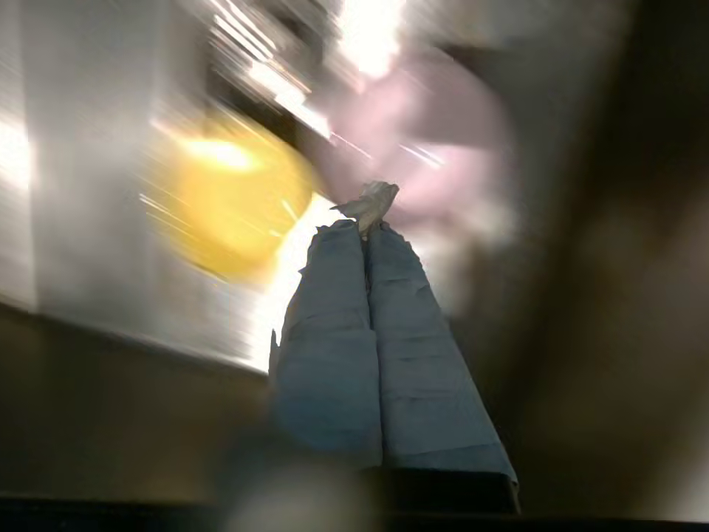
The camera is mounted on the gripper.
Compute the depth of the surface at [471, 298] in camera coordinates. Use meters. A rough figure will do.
0.39 m
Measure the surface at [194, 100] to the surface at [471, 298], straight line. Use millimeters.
270 mm
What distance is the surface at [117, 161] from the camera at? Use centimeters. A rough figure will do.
39 cm
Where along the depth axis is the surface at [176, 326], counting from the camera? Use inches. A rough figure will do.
17 in
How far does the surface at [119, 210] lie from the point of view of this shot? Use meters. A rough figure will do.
0.40 m
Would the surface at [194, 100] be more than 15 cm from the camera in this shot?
Yes
